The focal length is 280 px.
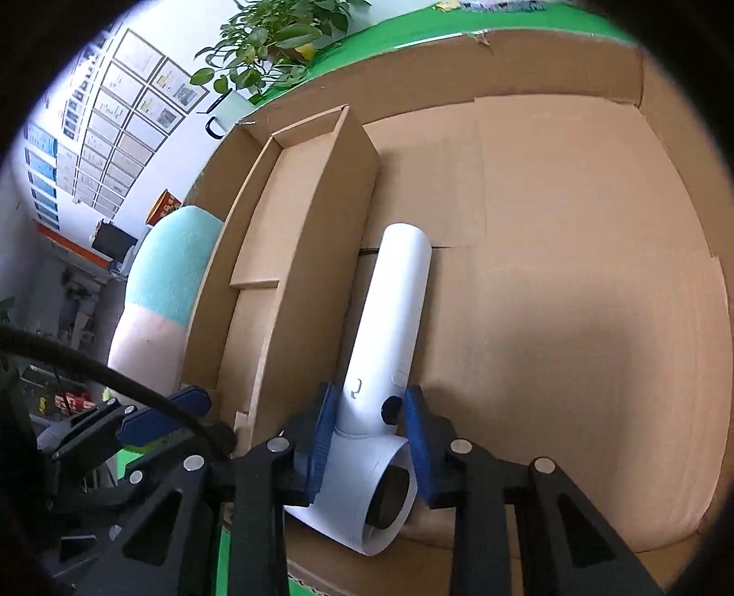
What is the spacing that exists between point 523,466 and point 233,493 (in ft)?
0.285

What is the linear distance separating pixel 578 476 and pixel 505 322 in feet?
0.312

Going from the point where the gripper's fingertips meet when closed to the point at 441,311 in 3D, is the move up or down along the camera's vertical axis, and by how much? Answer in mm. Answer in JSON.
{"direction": "up", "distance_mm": 37}

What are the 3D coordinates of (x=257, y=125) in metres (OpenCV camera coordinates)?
(-0.144, -0.240, 0.286)

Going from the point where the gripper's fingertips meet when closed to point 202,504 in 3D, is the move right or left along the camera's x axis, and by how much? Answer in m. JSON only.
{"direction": "left", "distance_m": 0.044}

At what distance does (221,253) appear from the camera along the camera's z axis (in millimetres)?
180

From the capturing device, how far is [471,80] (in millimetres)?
193

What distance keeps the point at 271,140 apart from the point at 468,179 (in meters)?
0.172

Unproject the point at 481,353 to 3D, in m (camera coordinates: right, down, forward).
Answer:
(0.060, 0.023, 0.143)

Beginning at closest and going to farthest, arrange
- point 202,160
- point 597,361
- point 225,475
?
point 225,475, point 597,361, point 202,160

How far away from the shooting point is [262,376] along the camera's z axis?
0.120m

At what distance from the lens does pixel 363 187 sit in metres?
0.198

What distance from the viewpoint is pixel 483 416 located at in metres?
0.131

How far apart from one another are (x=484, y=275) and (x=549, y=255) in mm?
44

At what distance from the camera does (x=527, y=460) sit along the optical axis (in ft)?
0.362

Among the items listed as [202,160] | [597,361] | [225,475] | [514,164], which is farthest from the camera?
[202,160]

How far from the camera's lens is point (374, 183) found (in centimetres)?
21.5

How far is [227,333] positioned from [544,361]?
7.83 inches

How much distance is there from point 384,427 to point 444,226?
0.133m

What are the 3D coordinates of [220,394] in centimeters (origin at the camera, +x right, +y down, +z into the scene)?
(-9.8, 5.5, 16.4)

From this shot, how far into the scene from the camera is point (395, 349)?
0.128 metres

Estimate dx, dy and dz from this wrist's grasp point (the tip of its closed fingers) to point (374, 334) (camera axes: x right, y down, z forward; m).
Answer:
(0.001, -0.026, 0.000)

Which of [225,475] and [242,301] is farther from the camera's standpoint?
[242,301]

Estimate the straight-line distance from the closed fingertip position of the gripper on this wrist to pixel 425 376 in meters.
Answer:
0.038

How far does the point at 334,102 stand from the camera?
9.89 inches

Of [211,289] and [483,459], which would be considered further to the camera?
[211,289]

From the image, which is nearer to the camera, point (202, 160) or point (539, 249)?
point (539, 249)
